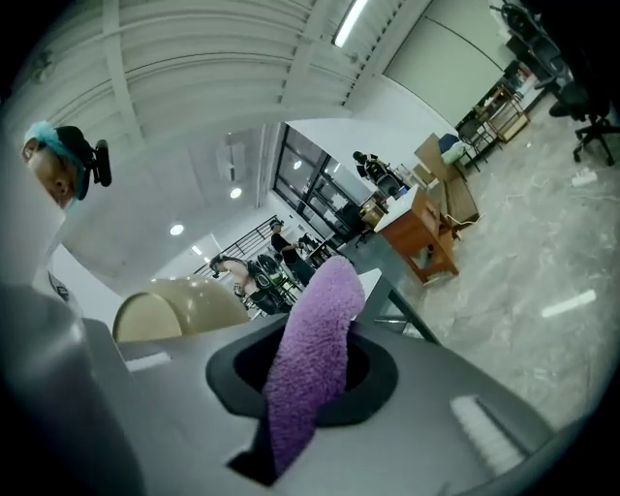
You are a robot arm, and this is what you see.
(1) What's the distance from my viewpoint to pixel (251,175)?
[A] 74.2 ft
[B] 39.0 ft
[C] 20.5 ft
Solution: [C] 20.5 ft
(2) Could you estimate how far pixel (182,249) is from the camera?
[A] 19.5 ft
[B] 91.6 ft
[C] 42.3 ft
[D] 198.3 ft
Solution: [A] 19.5 ft
(3) Tell me which of pixel (248,196) and pixel (358,246) sits nearer to the lens.
[A] pixel (358,246)
[B] pixel (248,196)
Solution: [A] pixel (358,246)
(4) For this image, determine the depth of pixel (385,229).
[A] 22.4 ft
[B] 7.2 ft
[C] 4.1 ft
[D] 12.7 ft
Solution: [C] 4.1 ft
(5) Looking at this photo, is pixel (425,293) or pixel (298,182) farther from where the picture was taken?
[A] pixel (298,182)
[B] pixel (425,293)
Solution: [A] pixel (298,182)
